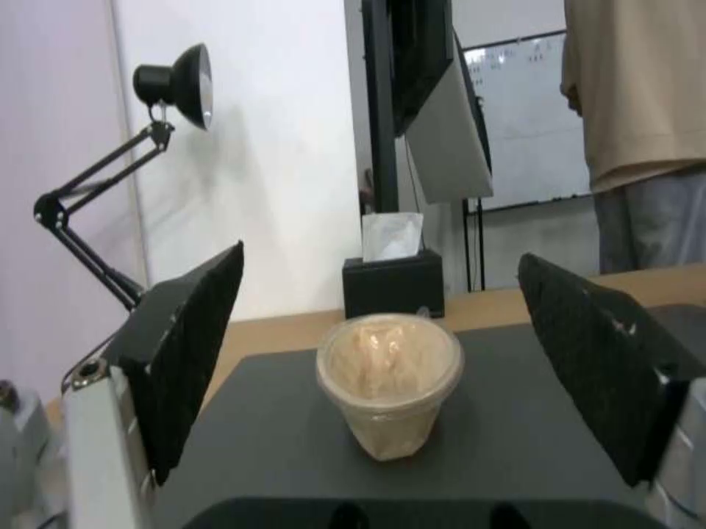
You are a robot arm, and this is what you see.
> how far away is point (84, 315) from the camera in this shot
Measure in m.
0.881
> Depth-wise, point (288, 382) or point (218, 270): which comes first?
point (218, 270)
> Tell me how far it is between point (56, 246) and point (218, 270). Measure in m.
1.027
> Between point (454, 477) and point (77, 87), what's the distance? Measure in m.
1.015
> In this image, which is closer: point (56, 246) or point (502, 136)?
point (56, 246)
> Is point (77, 87) set back farther from the camera than point (454, 477)?
yes
